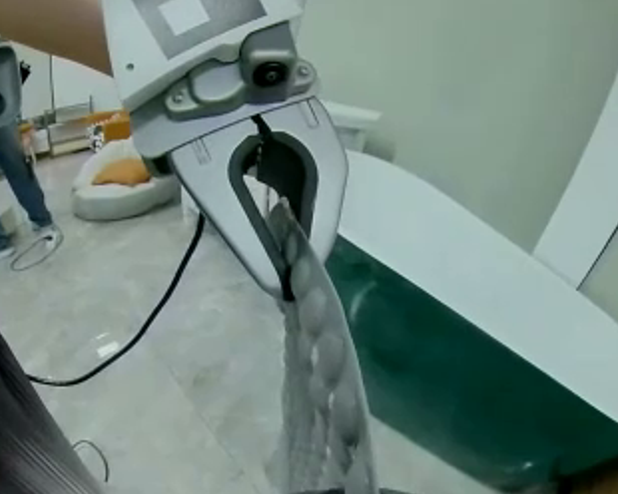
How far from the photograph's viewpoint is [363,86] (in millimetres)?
1472

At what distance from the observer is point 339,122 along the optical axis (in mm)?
1181

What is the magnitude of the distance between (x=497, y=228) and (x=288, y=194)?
1.19m

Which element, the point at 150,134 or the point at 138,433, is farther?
the point at 138,433

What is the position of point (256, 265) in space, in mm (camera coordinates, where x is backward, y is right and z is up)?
(-168, -29, -10)

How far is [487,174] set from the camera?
3.665ft

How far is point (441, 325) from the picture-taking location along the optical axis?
0.54m

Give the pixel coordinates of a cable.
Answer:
[136, 337]

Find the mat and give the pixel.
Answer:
(321, 387)

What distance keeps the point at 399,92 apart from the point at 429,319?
3.816ft

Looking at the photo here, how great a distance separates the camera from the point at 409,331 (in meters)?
0.60

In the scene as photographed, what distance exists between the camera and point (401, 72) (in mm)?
1308

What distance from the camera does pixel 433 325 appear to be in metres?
0.55

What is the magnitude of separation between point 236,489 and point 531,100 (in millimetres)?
1579

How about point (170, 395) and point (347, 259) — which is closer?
point (347, 259)

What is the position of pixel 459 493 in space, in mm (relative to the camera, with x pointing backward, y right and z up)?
(-604, 427, -690)

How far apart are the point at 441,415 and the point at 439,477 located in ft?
0.81

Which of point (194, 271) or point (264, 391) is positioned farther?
point (194, 271)

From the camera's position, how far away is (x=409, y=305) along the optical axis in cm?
57.7
